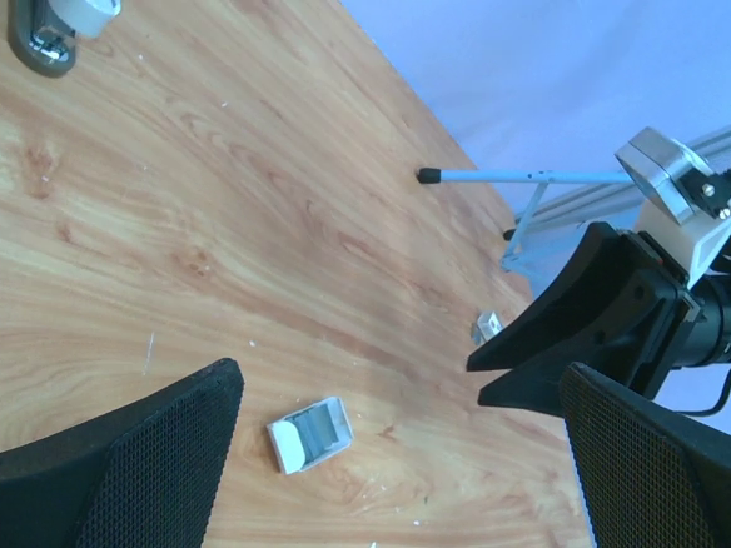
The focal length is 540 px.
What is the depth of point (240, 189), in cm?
36.1
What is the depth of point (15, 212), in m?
0.228
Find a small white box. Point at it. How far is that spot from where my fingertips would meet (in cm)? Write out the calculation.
Where the fingertips would meet: at (398, 373), depth ≈ 14.9 cm
Small white box: at (312, 434), depth ≈ 32.5 cm
Forward = object depth - fingertip depth = 32.5 - 14.9 = 17.6 cm
Right of the fingertips ≈ -5.3 cm
Down from the fingertips ≈ 5.9 cm
Distance = √(forward² + right² + down²) = √(17.6² + (-5.3)² + 5.9²) = 19.3 cm
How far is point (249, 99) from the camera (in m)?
0.404
